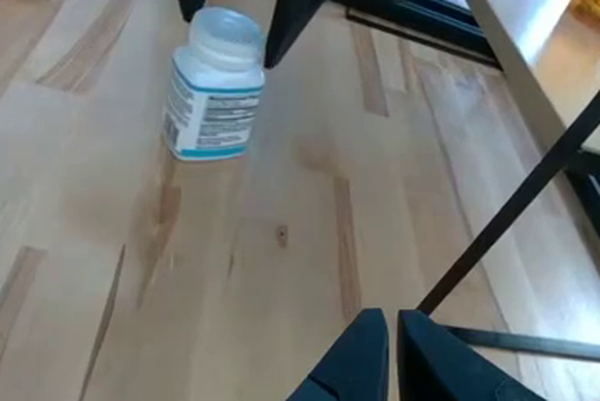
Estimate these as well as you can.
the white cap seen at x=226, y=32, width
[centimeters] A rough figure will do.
4 cm
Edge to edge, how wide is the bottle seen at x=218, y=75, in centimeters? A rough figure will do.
5 cm
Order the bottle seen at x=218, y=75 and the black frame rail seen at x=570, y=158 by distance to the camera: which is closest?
the black frame rail
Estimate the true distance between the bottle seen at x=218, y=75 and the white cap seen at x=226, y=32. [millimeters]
23 mm
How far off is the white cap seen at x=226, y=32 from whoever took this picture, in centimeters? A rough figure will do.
29 cm
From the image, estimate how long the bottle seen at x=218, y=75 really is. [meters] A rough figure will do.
0.09 m
